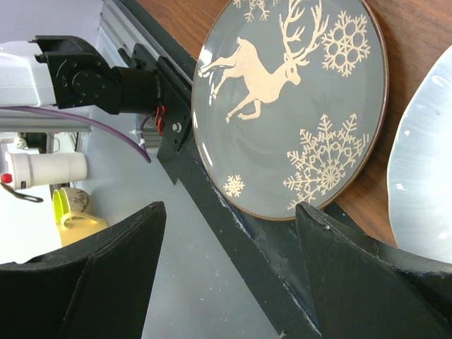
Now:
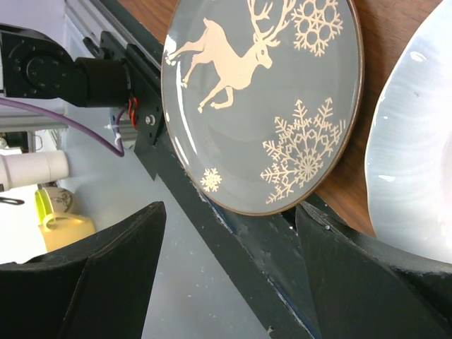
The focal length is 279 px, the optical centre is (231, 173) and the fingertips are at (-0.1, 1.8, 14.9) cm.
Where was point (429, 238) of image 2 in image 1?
[446, 242]
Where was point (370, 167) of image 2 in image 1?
[391, 178]
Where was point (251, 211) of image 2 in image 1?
[271, 216]
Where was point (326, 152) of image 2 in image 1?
[349, 163]
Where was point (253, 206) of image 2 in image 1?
[273, 211]
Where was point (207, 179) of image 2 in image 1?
[230, 184]
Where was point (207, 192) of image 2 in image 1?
[229, 197]
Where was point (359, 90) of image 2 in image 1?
[383, 107]
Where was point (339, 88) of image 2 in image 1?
[364, 105]
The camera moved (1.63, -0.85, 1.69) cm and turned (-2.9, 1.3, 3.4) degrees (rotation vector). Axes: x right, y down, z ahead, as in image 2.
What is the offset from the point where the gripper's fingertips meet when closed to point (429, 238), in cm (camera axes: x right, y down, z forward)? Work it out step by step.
Match in image 1: (446, 242)
Lens distortion: small
Without the rotation = (446, 242) rotated by (2.9, -1.3, -3.4) degrees = (437, 214)
Disparity in y = 214 - 238 = -24 px
Pixels from centre = 214 - 173 = 41 px
Depth = (focal length · move down - pixels from centre · move ahead) / disparity = (279 · (-0.85) - 41 · 1.69) / (-24) = (-237.15 - 69.29) / (-24) = -306.44 / (-24) = 12.8 cm
Right of the camera = (x - centre x) · depth / focal length = (429 - 231) · 12.8 / 279 = 9.1 cm
Down from the camera = (y - centre y) · depth / focal length = (238 - 173) · 12.8 / 279 = 3.0 cm
Offset = (right, down, depth) - fingertips = (9.1, 3.0, 12.8) - (-0.1, 1.8, 14.9) = (9.2, 1.2, -2.1) cm
If I closed now, would that point be between the fingertips? no
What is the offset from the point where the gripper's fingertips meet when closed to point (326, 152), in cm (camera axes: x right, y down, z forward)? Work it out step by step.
Match in image 1: (349, 163)
Lens distortion: small
Without the rotation = (349, 163) rotated by (2.9, -1.3, -3.4) degrees = (341, 142)
Disparity in x = 341 - 326 = 15 px
Pixels from centre = 341 - 231 = 110 px
Depth = (focal length · move right - pixels from centre · move ahead) / disparity = (279 · 1.63 - 110 · 1.69) / 15 = (454.77 - 185.9) / 15 = 268.87 / 15 = 17.9 cm
Right of the camera = (x - centre x) · depth / focal length = (326 - 231) · 17.9 / 279 = 6.1 cm
Down from the camera = (y - centre y) · depth / focal length = (152 - 173) · 17.9 / 279 = -1.3 cm
Offset = (right, down, depth) - fingertips = (6.1, -1.3, 17.9) - (-0.1, 1.8, 14.9) = (6.2, -3.1, 3.0) cm
If I closed now, would that point be between the fingertips? no
